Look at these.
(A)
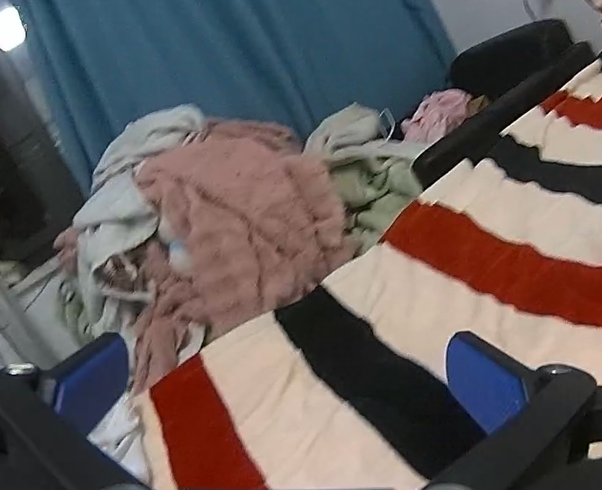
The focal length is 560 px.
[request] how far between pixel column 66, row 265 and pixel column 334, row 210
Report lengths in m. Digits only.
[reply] 0.75
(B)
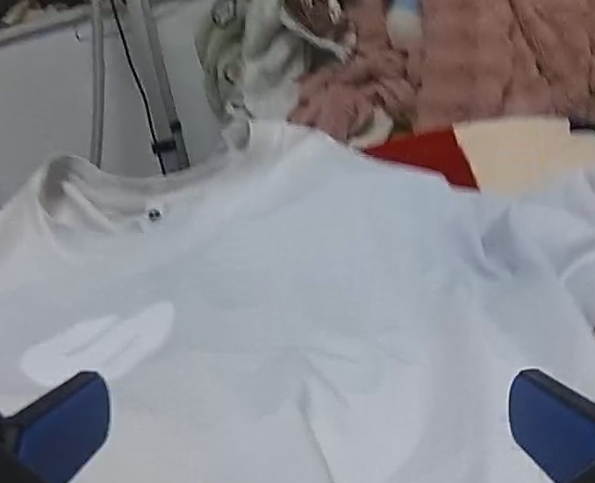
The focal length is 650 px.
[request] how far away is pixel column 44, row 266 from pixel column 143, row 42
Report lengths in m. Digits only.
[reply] 0.94
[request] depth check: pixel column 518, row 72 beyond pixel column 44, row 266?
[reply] Yes.
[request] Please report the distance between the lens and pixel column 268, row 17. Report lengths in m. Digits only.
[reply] 1.13
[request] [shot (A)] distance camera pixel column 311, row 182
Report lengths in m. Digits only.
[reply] 1.36
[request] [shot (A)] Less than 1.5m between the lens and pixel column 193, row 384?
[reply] Yes.
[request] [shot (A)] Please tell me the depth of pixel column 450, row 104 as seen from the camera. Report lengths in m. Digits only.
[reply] 1.66
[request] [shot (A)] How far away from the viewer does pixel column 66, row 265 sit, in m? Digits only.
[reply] 1.44
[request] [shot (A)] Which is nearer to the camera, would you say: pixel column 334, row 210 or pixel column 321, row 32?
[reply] pixel column 334, row 210
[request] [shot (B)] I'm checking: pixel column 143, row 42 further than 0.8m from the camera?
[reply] Yes.
